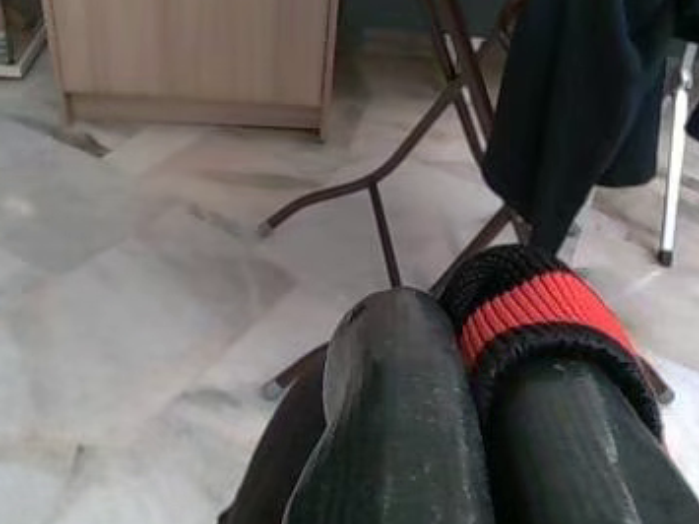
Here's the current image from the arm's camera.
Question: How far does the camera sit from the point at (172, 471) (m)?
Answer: around 1.061 m

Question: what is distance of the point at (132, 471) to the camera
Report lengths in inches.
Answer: around 41.6 in

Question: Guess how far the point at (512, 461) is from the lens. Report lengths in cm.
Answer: around 6.4 cm

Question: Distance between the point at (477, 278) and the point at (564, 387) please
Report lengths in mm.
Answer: around 20 mm

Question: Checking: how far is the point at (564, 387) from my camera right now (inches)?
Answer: around 2.7 in

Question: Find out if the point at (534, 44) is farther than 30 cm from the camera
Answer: yes

